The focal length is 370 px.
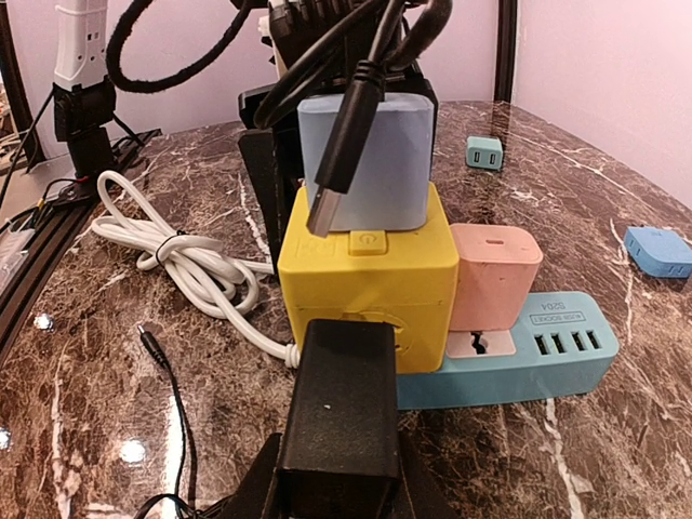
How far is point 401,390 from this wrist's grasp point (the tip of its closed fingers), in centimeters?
6.6

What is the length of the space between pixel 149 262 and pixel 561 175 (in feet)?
1.42

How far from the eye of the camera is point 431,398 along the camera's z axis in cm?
15.6

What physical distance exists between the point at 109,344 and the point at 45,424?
0.228 ft

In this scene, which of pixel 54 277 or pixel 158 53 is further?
pixel 158 53

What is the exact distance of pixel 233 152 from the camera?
474 mm

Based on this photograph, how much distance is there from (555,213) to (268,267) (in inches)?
10.35

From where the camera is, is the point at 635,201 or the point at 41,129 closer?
the point at 635,201

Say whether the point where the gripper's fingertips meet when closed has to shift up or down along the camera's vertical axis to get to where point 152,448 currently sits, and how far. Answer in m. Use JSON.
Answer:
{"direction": "down", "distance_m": 0.041}

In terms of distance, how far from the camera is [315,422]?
76 millimetres

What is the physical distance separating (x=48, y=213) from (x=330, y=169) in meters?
0.47

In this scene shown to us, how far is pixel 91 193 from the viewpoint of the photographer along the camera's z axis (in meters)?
0.39

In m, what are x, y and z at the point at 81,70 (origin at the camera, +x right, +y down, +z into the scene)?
(-0.308, -0.230, 0.336)

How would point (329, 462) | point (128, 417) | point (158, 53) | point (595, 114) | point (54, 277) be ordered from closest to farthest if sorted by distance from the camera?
point (329, 462) → point (128, 417) → point (54, 277) → point (595, 114) → point (158, 53)

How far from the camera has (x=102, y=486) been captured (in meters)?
0.13

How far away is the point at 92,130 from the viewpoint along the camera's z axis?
0.41 meters

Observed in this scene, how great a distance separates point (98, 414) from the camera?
165mm

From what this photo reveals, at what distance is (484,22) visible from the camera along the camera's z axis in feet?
2.06

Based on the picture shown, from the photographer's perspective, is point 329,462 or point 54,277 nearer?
point 329,462

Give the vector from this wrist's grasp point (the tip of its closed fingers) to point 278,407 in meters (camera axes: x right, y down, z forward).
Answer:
(-0.029, 0.021, 0.079)

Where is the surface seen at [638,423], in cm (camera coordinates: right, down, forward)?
(16.0, 8.6, 13.8)

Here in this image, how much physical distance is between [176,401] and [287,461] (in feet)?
0.44

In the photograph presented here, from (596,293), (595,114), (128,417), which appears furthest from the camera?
(595,114)

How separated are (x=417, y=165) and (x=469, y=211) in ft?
0.74

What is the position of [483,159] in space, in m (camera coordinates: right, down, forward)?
(0.165, -0.113, 0.381)

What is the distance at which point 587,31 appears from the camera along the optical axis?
0.43 metres

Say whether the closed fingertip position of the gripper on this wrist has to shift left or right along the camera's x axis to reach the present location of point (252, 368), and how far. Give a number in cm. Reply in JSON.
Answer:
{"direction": "left", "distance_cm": 4.6}
